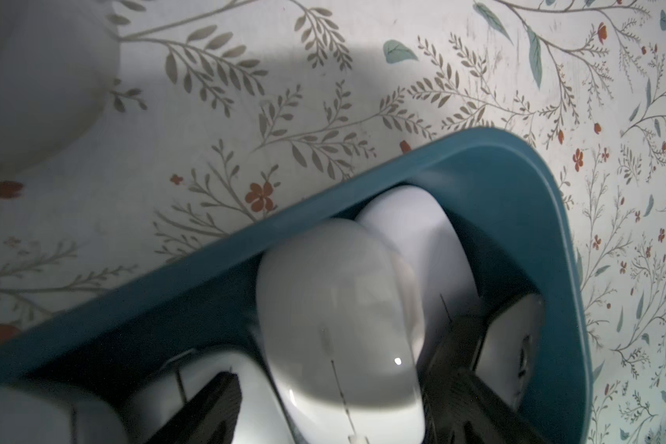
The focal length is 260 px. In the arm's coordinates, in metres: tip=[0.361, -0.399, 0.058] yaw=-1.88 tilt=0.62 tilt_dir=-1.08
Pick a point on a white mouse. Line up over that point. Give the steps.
White mouse: pixel (339, 318)
Where the gripper would land: (341, 383)
Gap right in the picture ~ -0.001 m
Gap up in the picture ~ 0.023 m
Picture right, in the arm's axes = (cos(yaw), sin(yaw)) = (cos(-1.88), sin(-1.88)) = (-0.304, -0.953)
Picture up, in the arm's axes = (-sin(yaw), cos(yaw)) = (0.953, -0.304)
Move = gap right * picture right + gap up * picture up = -0.001 * (-0.304, -0.953) + 0.023 * (0.953, -0.304) = (0.022, -0.006) m
New position = tip + move = (0.361, -0.399) + (0.022, -0.006) = (0.383, -0.405) m
Length of the move = sqrt(0.022**2 + (-0.006)**2) = 0.023 m
Lined up before the move (within 0.02 m)? 0.023 >= 0.02, so no
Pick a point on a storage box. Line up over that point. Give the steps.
Storage box: pixel (555, 228)
Where the gripper would land: (341, 383)
Gap right in the picture ~ 0.083 m
Gap up in the picture ~ 0.052 m
Picture right, in the arm's axes = (cos(yaw), sin(yaw)) = (cos(-1.88), sin(-1.88)) = (-0.304, -0.953)
Picture up, in the arm's axes = (-sin(yaw), cos(yaw)) = (0.953, -0.304)
Move = gap right * picture right + gap up * picture up = 0.083 * (-0.304, -0.953) + 0.052 * (0.953, -0.304) = (0.024, -0.095) m
New position = tip + move = (0.361, -0.399) + (0.024, -0.095) = (0.385, -0.494) m
Length of the move = sqrt(0.024**2 + (-0.095)**2) = 0.098 m
Lined up before the move (within 0.02 m)? 0.098 >= 0.02, so no
